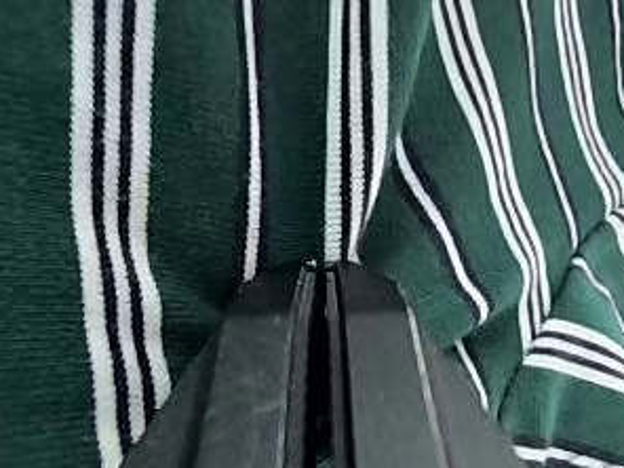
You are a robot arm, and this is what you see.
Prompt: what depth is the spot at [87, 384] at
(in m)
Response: About 0.082 metres

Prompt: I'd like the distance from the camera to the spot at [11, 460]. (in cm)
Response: About 7.8 centimetres

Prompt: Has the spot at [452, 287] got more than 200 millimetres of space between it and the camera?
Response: No

